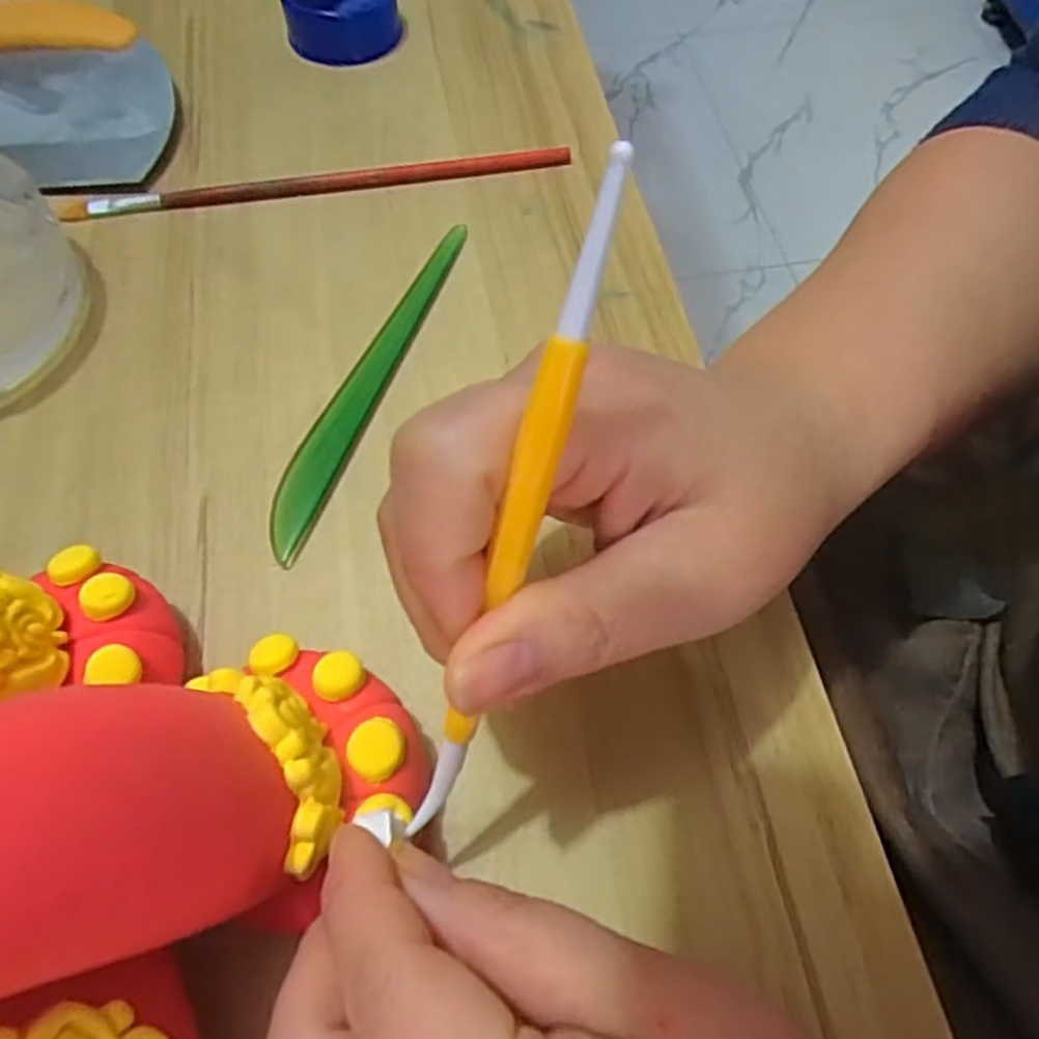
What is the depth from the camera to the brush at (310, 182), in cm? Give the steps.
Edges: (55, 211), (572, 155)
Physical span parallel to the image plane ≈ 21.1 cm
Apparent span = √((572 − 55)² + (211 − 155)²) = 520 px
Focal length ≈ 780 px
Depth = focal length × physical span / apparent span = 780 × 21.1 / 520 = 31.6 cm
